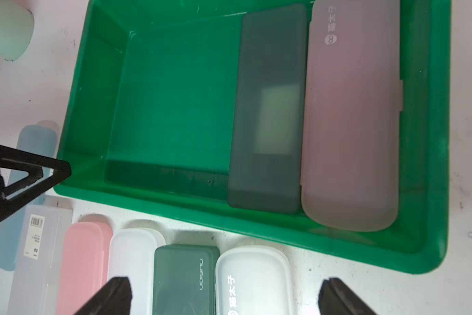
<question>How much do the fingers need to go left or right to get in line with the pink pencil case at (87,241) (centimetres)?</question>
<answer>left 19.5 cm</answer>
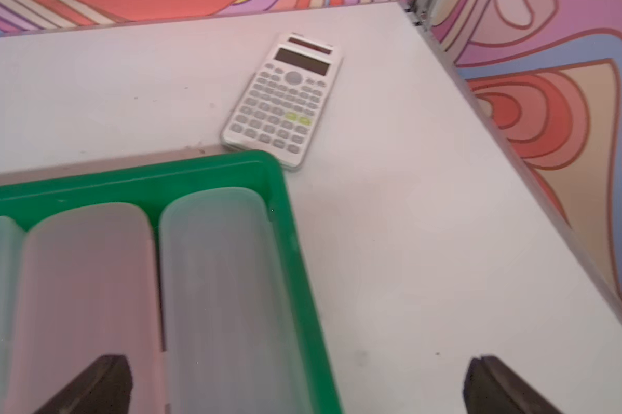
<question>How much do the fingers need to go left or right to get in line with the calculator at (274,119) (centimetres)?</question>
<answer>left 3.7 cm</answer>
